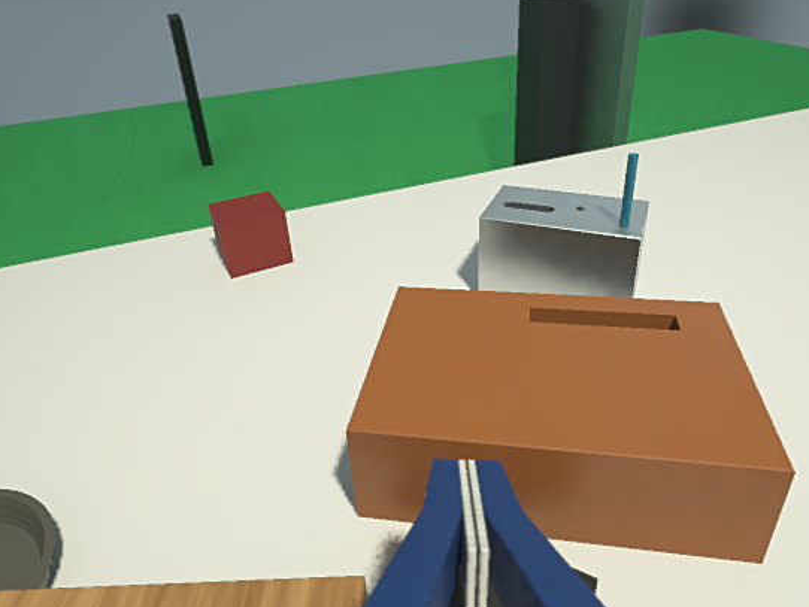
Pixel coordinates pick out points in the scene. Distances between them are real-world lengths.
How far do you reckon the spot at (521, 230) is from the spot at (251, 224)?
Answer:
About 5.7 inches
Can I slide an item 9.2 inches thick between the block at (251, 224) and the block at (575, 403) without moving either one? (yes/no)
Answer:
No
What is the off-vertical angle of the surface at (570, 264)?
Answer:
About 0 deg
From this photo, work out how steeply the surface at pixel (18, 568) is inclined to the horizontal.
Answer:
About 0 deg
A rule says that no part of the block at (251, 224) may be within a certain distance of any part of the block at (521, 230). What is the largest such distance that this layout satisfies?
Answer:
About 4.4 inches
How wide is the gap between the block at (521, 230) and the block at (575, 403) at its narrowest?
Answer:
About 1.5 inches
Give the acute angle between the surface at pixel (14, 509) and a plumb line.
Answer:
About 24 deg
